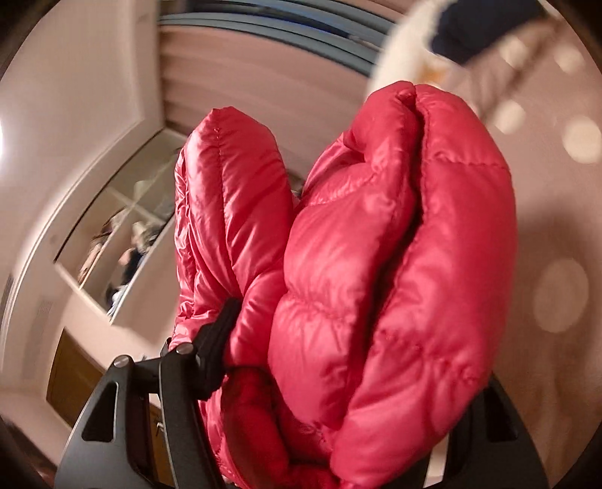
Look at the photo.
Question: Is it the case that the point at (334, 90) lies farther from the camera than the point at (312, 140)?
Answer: No

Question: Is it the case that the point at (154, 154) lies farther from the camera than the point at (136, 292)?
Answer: Yes

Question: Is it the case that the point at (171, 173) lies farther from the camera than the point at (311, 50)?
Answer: Yes

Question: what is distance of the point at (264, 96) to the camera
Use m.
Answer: 1.3 meters

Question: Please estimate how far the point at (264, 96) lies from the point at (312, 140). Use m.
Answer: 0.5 meters

